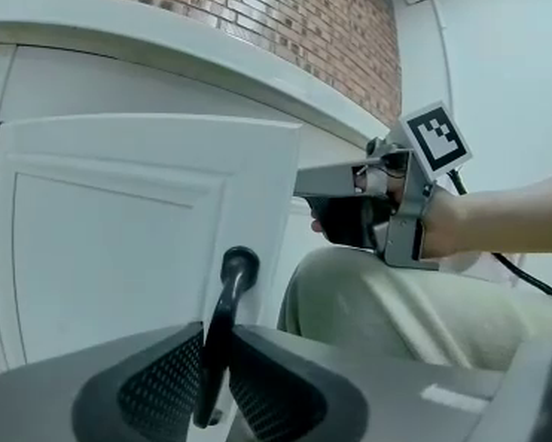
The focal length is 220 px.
1. Find which of the surface at x=197, y=39 and the surface at x=112, y=31 lies farther from the camera.
the surface at x=197, y=39
2. Give the depth of the surface at x=250, y=408 relative to the camera.
84 mm
3. How far does the surface at x=406, y=223 sit from the surface at x=179, y=63?
293 mm
4. I want to know how far the surface at x=406, y=223 is from the camera.
222 mm
